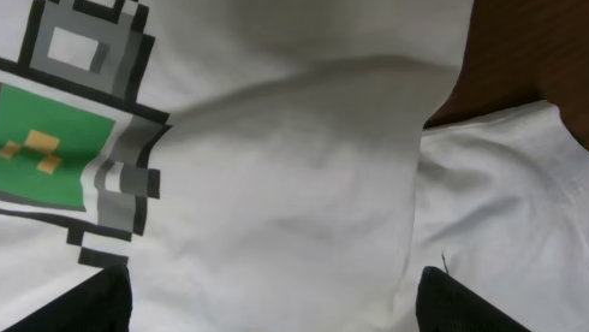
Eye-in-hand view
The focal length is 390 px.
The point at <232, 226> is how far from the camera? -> 19.6 centimeters
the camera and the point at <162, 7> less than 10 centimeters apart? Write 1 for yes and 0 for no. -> 0
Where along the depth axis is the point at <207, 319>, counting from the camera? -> 20.6 centimeters
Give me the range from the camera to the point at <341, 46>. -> 18.3 centimeters
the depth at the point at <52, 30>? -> 17.6 centimeters
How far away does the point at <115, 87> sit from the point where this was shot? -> 18.2 centimeters
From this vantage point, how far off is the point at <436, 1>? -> 18.0 centimeters
